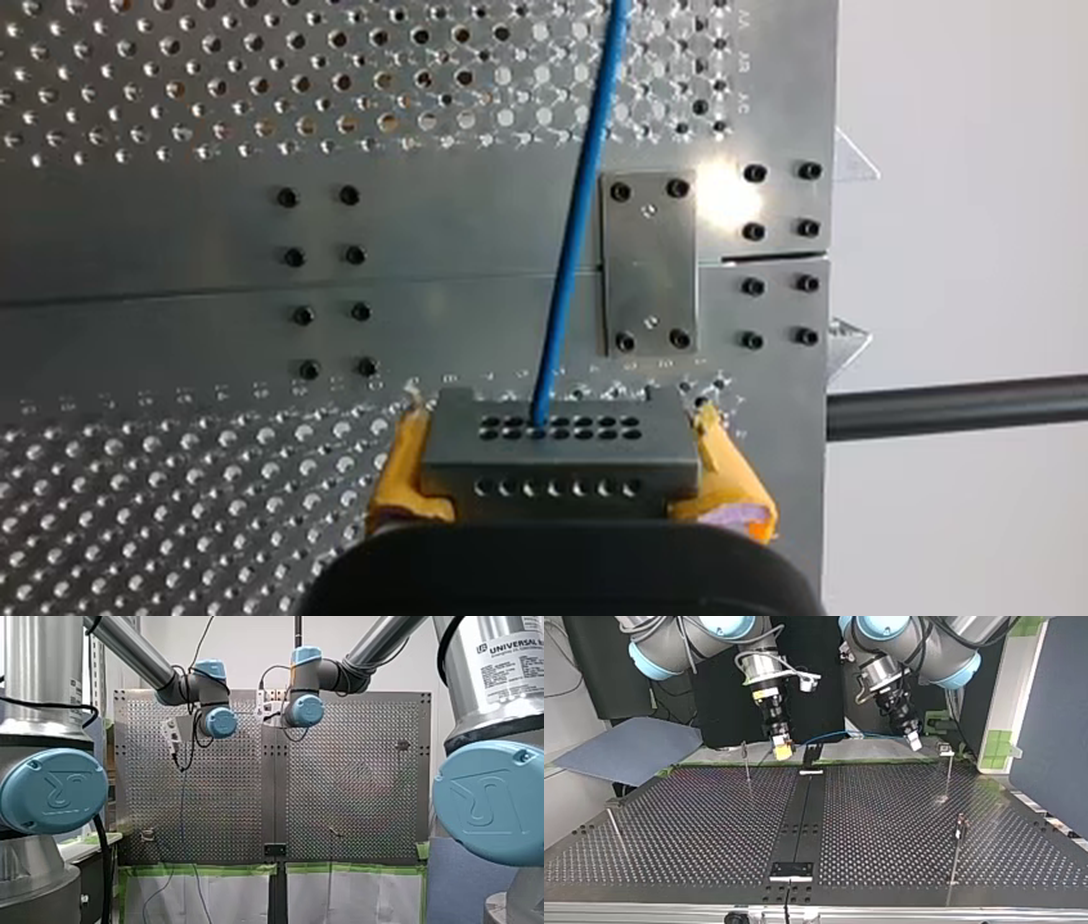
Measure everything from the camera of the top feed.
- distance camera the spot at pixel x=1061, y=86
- 432 millimeters.
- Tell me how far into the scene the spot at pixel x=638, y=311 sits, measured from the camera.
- 417 millimeters.
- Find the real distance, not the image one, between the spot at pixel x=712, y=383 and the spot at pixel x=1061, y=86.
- 257 millimeters.
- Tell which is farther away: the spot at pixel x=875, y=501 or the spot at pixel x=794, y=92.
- The spot at pixel x=875, y=501.
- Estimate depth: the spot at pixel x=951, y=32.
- 420 millimeters.
